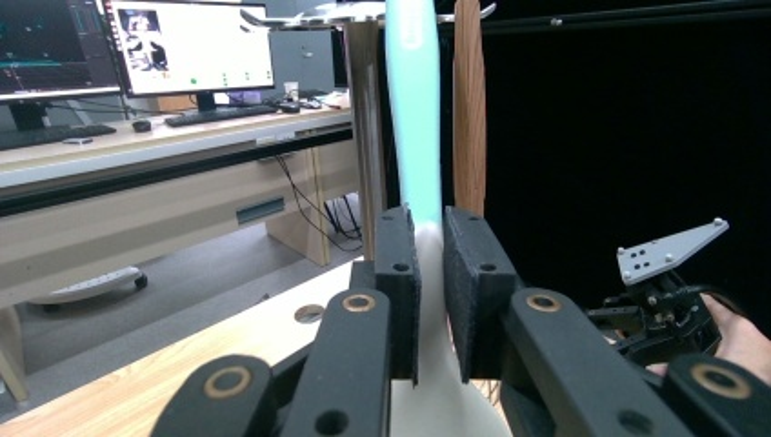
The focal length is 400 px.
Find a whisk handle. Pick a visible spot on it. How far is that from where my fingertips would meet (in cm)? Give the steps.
Where the fingertips would meet: pixel (419, 244), depth: about 11.4 cm
Whisk handle: pixel (471, 101), depth: about 21.0 cm
Ahead = object depth - fingertip depth = 21.0 - 11.4 = 9.6 cm
Right of the fingertips: about 3.6 cm
Down from the fingertips: about -7.0 cm
Straight-line distance = sqrt(ahead^2 + right^2 + down^2) = sqrt(9.6^2 + 3.6^2 + (-7.0)^2) = 12.4 cm
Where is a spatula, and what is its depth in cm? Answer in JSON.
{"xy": [413, 110], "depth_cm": 10.2}
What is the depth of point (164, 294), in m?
1.77
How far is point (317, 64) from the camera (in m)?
4.87
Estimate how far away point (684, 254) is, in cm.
30.7
